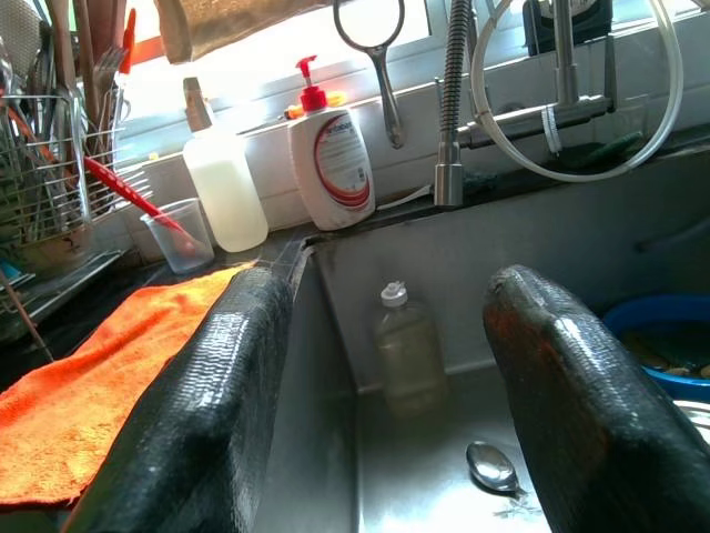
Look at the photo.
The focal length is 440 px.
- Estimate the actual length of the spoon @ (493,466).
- ~6.0 cm
